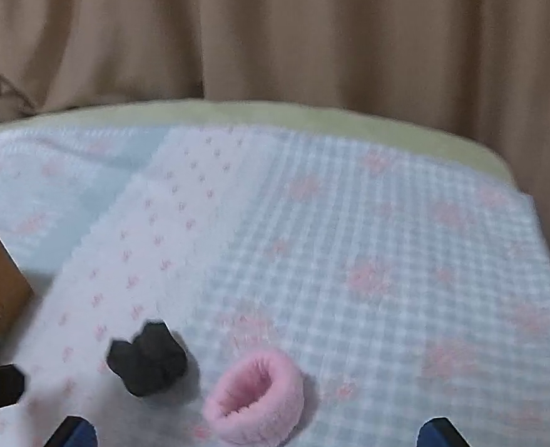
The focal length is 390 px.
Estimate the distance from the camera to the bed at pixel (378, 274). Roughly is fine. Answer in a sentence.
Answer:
The camera's distance to the bed at pixel (378, 274) comes out to 324 millimeters.
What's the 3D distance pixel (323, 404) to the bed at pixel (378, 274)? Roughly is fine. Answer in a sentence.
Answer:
Measured point to point, pixel (323, 404) and the bed at pixel (378, 274) are 130 millimeters apart.
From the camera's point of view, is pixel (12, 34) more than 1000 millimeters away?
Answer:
no
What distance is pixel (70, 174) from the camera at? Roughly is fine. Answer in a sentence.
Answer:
The range from the camera to pixel (70, 174) is 494 millimeters.
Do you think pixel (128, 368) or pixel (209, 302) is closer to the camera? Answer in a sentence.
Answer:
Of pixel (128, 368) and pixel (209, 302), the one in front from the camera's view is pixel (128, 368).
